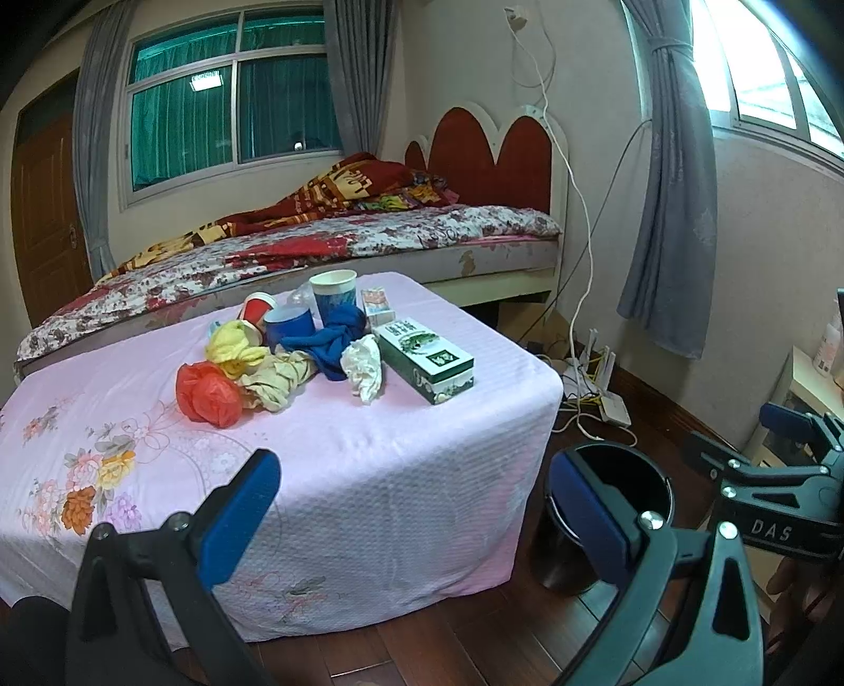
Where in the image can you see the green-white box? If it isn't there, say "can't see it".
(428, 359)
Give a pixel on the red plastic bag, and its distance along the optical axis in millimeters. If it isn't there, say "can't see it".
(209, 393), 279 mm
